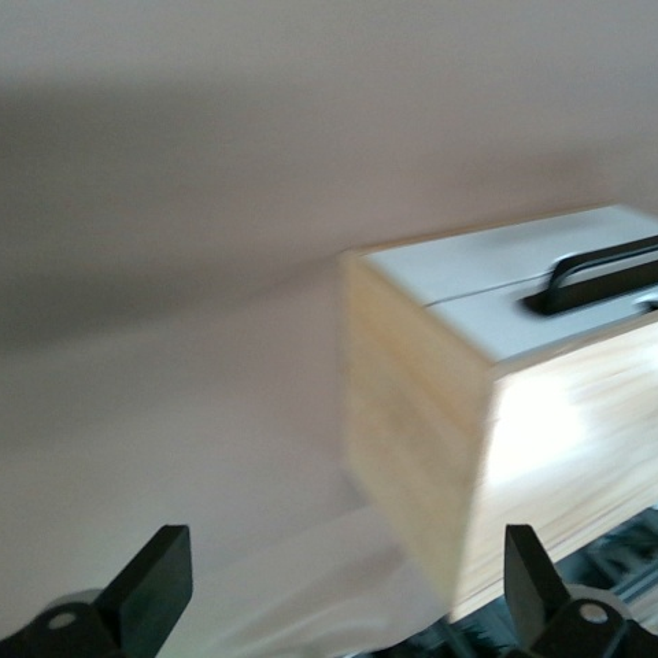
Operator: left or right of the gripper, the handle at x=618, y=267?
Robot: right
